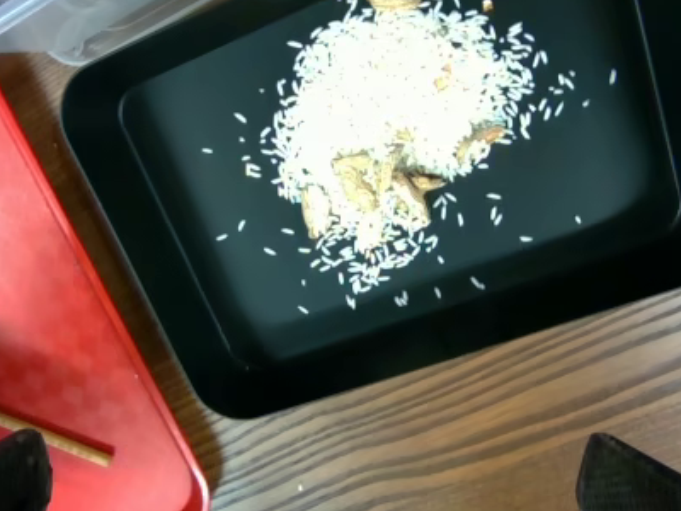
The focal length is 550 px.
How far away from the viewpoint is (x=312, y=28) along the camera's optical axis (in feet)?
0.851

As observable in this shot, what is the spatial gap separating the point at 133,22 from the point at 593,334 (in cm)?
28.6

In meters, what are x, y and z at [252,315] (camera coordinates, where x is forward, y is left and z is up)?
(0.307, 0.049, -0.034)

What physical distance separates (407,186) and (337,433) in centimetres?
15.5

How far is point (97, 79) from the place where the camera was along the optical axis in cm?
24.9

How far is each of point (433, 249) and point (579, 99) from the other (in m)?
0.099

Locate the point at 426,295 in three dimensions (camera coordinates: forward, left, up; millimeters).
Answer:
(298, -45, -21)

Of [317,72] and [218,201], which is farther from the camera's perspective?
[218,201]

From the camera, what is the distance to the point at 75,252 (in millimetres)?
301

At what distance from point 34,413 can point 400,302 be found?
0.237 meters

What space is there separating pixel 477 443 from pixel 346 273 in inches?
5.12

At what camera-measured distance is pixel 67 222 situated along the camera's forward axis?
283 mm

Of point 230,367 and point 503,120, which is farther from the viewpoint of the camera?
point 230,367

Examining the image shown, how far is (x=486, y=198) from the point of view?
280 millimetres

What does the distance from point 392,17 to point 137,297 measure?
19.9 cm

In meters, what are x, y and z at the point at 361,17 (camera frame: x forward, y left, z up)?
(0.257, -0.010, 0.110)

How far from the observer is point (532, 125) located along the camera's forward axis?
0.269 metres

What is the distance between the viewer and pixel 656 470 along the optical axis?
7.8 cm

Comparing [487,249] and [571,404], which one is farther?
[571,404]

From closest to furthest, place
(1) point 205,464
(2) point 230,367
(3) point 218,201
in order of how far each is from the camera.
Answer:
1. (3) point 218,201
2. (2) point 230,367
3. (1) point 205,464

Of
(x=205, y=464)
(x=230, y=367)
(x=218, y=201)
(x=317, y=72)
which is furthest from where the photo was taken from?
(x=205, y=464)

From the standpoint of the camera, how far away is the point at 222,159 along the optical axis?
0.280 m

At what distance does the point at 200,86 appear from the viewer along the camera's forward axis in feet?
0.885
